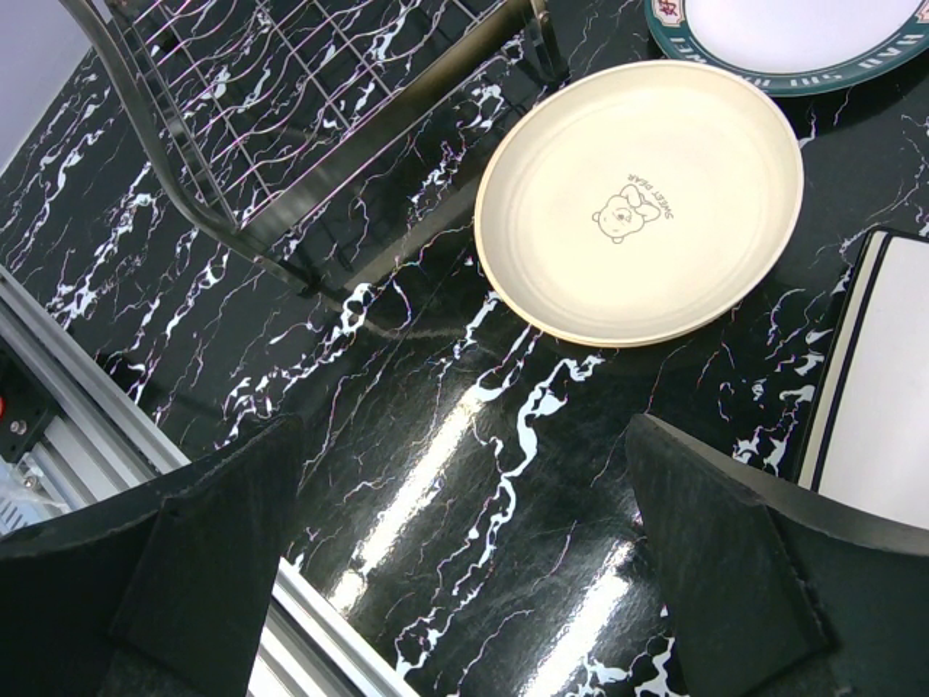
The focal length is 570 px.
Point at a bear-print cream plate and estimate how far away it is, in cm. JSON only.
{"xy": [639, 204], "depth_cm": 37.4}
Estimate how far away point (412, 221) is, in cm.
45.1
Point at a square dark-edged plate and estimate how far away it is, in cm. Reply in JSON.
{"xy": [877, 379], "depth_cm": 29.3}
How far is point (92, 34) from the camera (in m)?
0.251
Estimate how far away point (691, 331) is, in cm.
35.8
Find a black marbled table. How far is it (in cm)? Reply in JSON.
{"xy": [436, 436], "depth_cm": 39.8}
